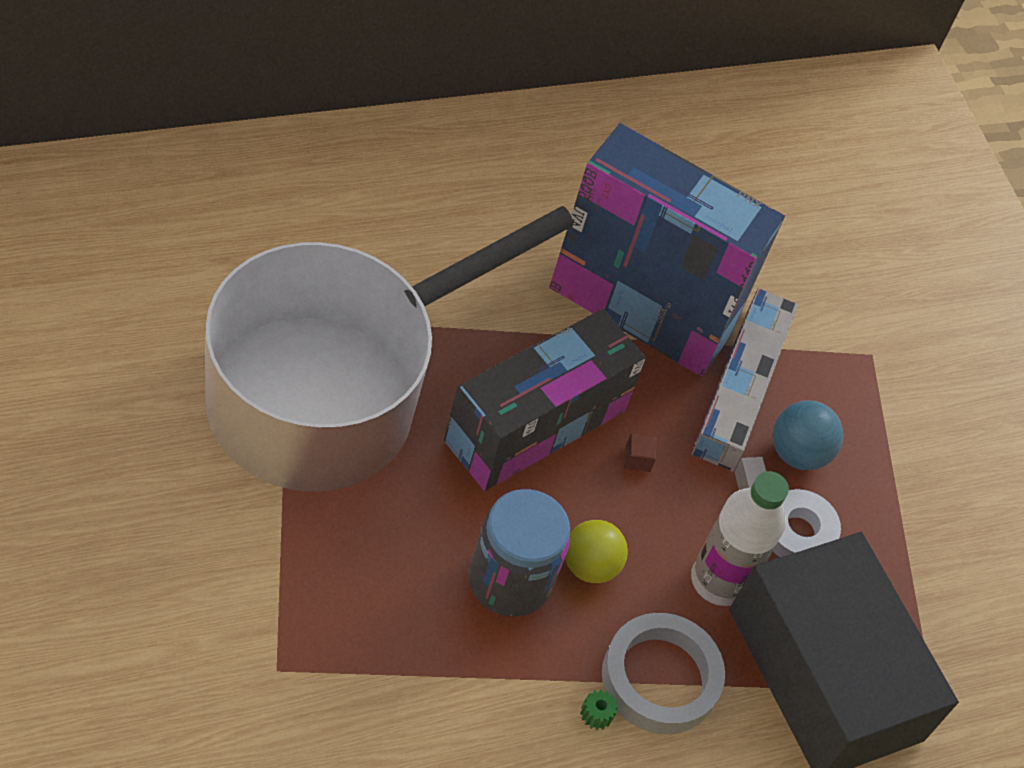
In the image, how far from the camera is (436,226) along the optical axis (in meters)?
1.874

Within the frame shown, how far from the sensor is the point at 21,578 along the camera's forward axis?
1.586 metres

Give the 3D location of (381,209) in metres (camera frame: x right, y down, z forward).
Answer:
(-0.132, -0.177, 1.875)

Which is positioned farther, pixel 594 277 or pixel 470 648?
pixel 594 277

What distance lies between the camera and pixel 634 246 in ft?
5.712

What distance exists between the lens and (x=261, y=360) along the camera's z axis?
1.744 meters

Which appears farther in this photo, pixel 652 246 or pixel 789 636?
pixel 652 246

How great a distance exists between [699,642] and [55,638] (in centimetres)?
55.6

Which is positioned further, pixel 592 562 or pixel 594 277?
pixel 594 277

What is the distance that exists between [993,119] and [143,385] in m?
1.750

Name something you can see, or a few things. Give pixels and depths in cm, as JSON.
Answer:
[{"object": "gear", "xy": [599, 709], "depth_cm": 160.6}, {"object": "ball", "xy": [596, 551], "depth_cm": 163.3}]

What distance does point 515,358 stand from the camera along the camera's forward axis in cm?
168.3

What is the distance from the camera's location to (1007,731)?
5.453 feet

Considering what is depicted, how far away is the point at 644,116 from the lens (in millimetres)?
2007

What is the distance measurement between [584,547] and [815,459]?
10.07 inches

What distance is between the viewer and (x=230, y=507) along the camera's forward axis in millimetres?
1657

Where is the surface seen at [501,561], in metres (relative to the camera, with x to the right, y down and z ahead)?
(-0.009, 0.151, 1.571)

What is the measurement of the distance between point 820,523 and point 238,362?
22.31 inches
